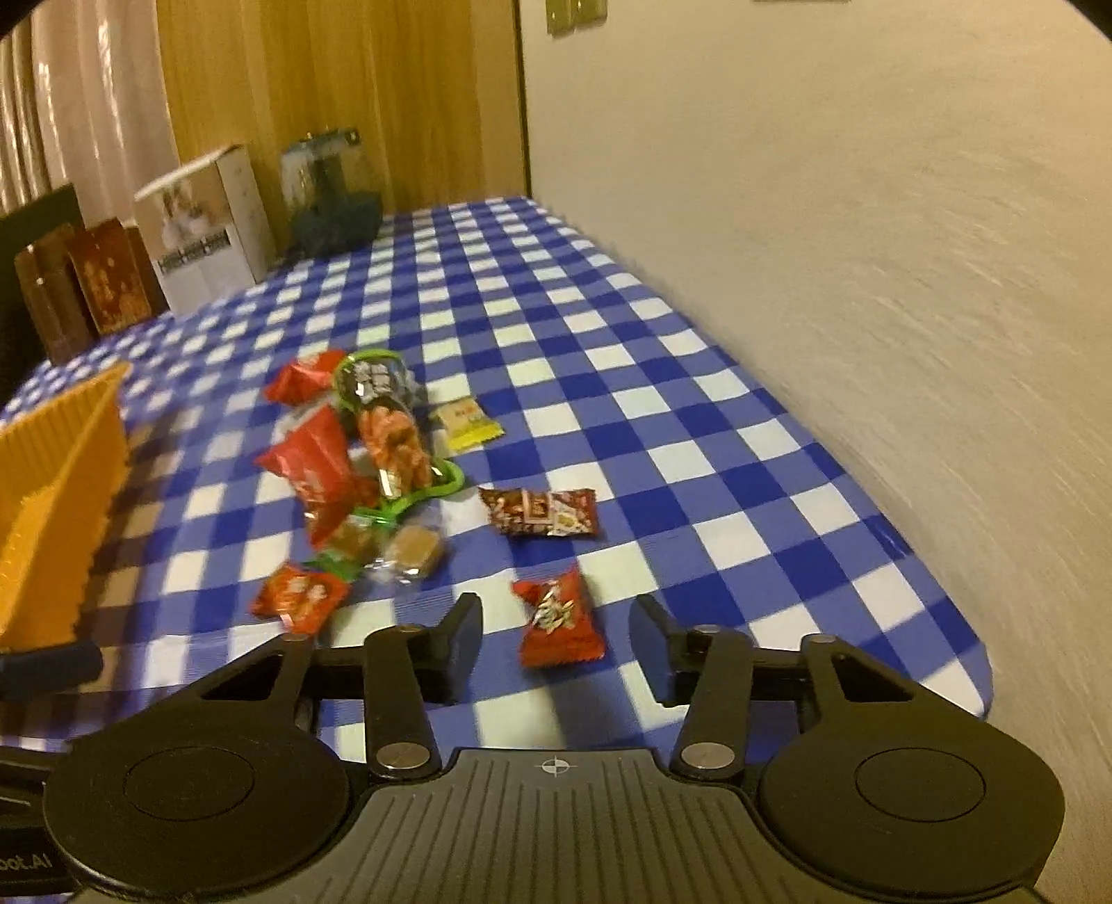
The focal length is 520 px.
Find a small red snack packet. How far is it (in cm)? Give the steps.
Pixel: (561, 632)
Endpoints: (552, 579), (564, 663)
Size in pixels = sqrt((564 - 552)**2 + (663 - 579)**2) = 85 px
Physical size ~ 3.2 cm
Distance from the camera = focal length * physical size / size in pixels = 520 * 3.2 / 85 = 19.6 cm
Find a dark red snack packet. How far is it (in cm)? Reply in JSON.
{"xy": [311, 456], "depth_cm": 24.1}
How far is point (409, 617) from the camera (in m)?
0.207
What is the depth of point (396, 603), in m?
0.212
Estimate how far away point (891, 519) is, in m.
0.224
